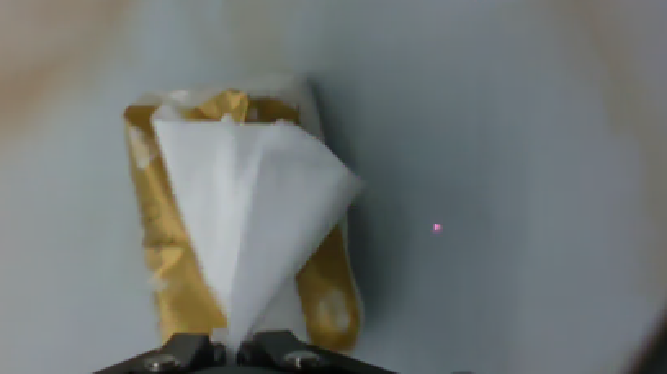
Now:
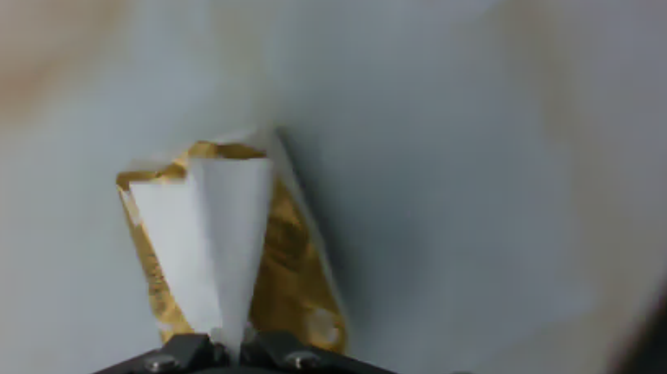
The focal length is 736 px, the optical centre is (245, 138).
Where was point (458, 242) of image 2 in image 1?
[506, 249]
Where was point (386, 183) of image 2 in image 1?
[424, 187]
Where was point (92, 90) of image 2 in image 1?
[102, 97]
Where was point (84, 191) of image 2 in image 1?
[96, 207]
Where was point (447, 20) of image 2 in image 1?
[484, 7]
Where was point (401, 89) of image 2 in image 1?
[437, 83]
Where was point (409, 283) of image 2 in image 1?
[454, 296]
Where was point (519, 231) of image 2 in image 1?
[573, 235]
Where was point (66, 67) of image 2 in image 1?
[73, 73]
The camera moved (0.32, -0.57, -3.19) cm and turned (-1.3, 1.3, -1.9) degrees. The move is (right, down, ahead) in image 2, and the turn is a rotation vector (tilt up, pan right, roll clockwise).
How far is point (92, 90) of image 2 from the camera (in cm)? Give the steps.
Match in image 1: (102, 97)
Lens distortion: small
Corrected for the turn = (102, 97) rotated by (1.3, -1.3, 1.9) degrees = (86, 75)
Shift in y = 75 − 90 = -15 px
Pixels from centre = 75 − 138 = -63 px
Depth = (focal length × move down − pixels from centre × move ahead) ÷ shift = (736 × (-0.57) − (-63) × (-3.19)) ÷ (-15) = (-419.52 − 200.97) ÷ (-15) = -620.49 ÷ (-15) = 41.4 cm
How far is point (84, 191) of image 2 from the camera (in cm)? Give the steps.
Match in image 1: (96, 207)
Lens distortion: small
Corrected for the turn = (96, 207) rotated by (1.3, -1.3, 1.9) degrees = (77, 185)
Shift in x = 77 − 84 = -7 px, too small to triangulate
Estimated depth ≈ 41.1 cm
